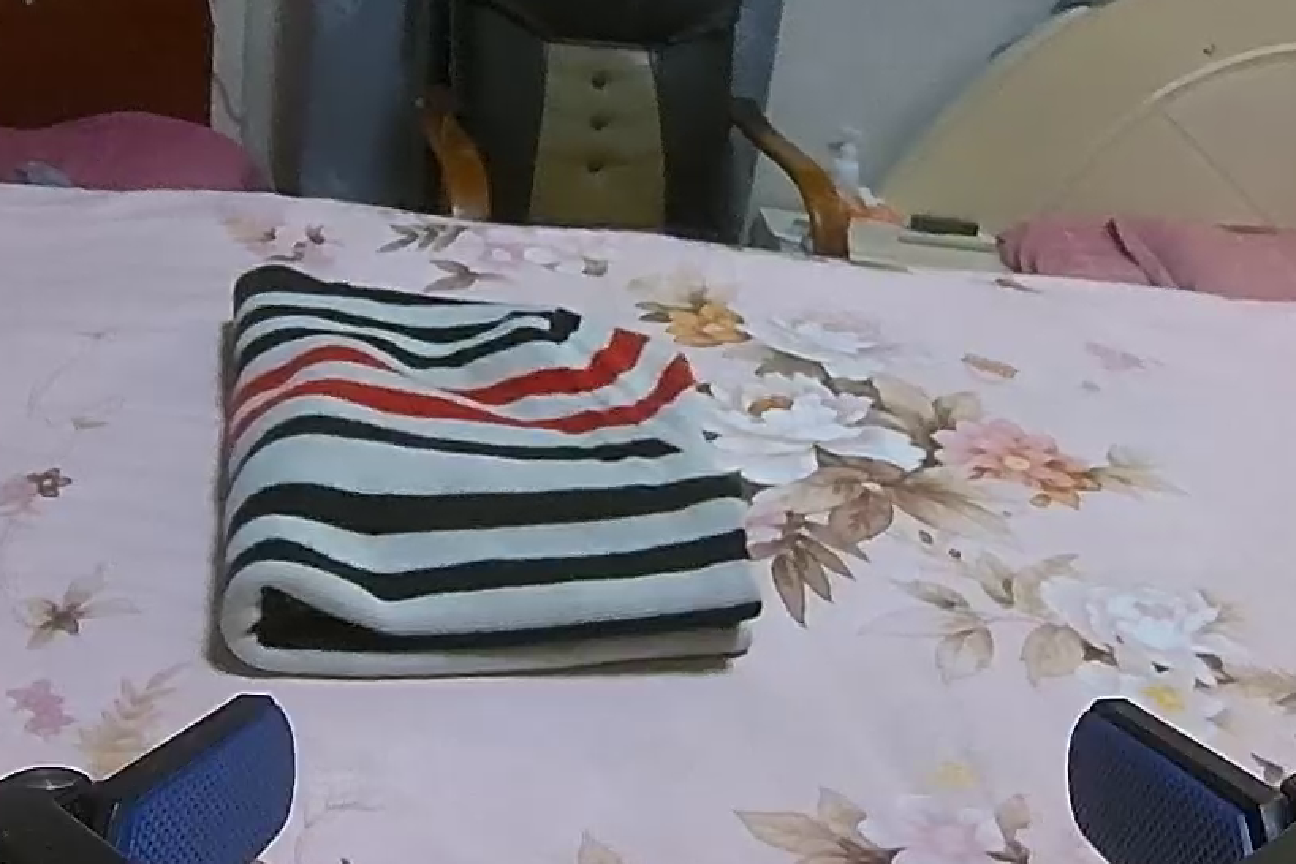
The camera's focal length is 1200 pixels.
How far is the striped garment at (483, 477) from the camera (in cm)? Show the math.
True span: about 22.5 cm
Endpoints: (226, 468), (741, 487)
Span in pixels = sqrt((741 - 226)^2 + (487 - 468)^2) = 515 px
Distance from the camera = focal length * true span / span in pixels = 1200 * 22.5 / 515 = 52.4 cm
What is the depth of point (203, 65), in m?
1.796
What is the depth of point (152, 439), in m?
0.557
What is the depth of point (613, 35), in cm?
170.0
